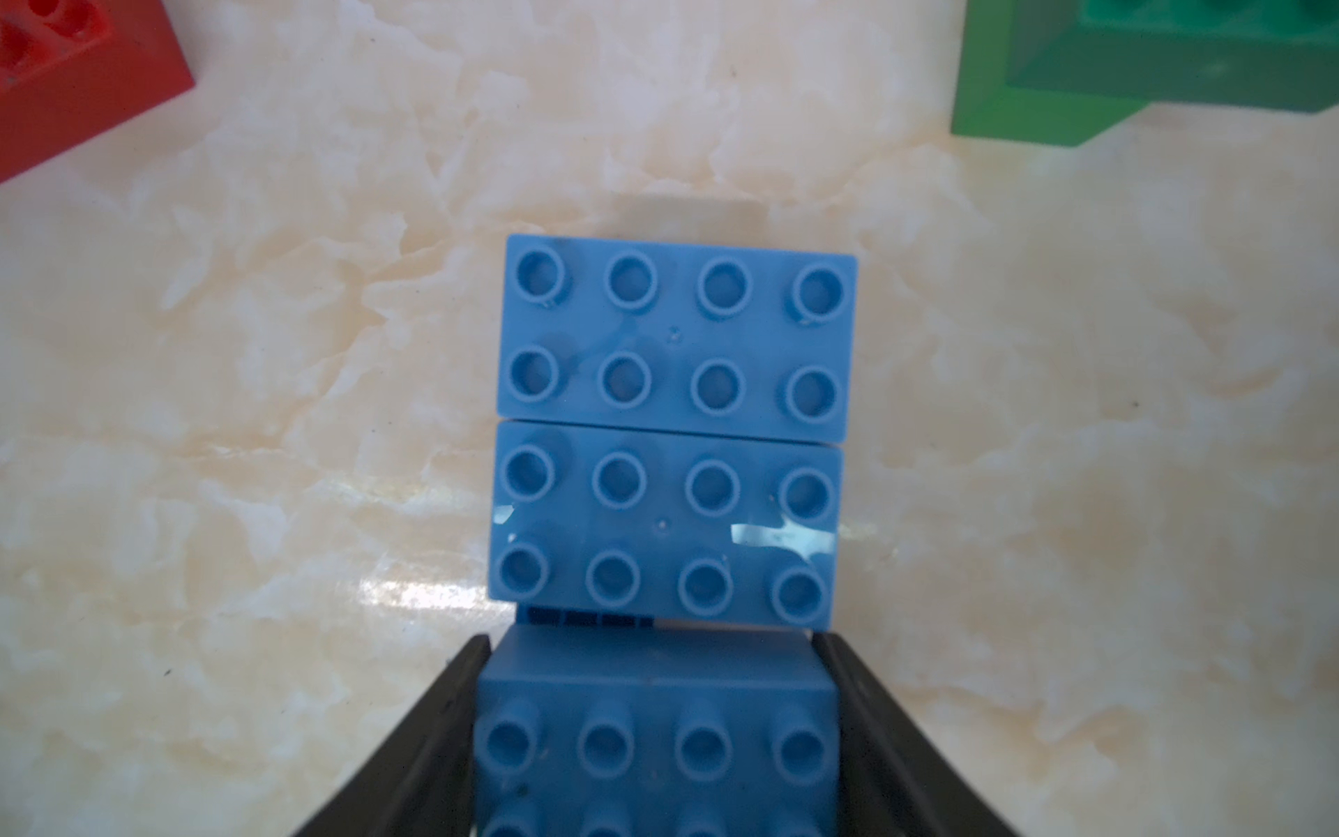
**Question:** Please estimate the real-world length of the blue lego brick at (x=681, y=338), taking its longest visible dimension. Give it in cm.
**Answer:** 6.2

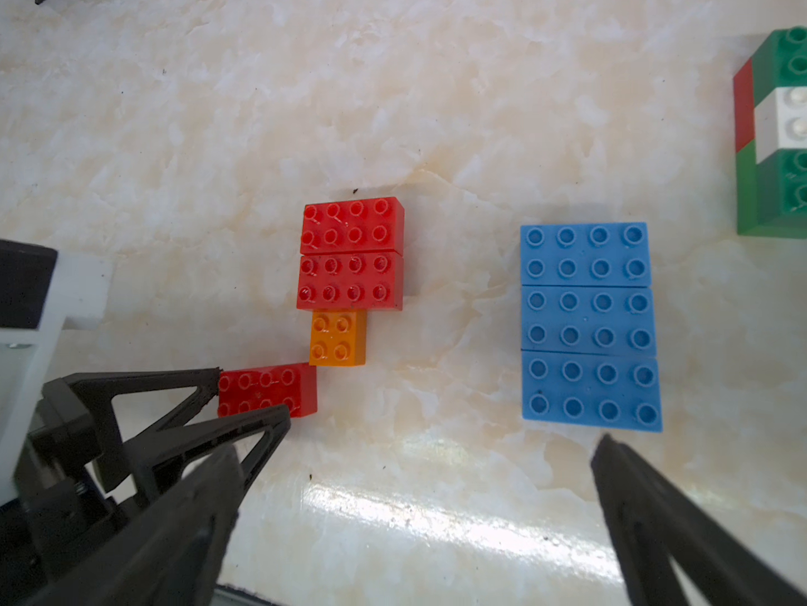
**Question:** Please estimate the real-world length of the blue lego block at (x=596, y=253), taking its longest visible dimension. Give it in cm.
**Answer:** 6.5

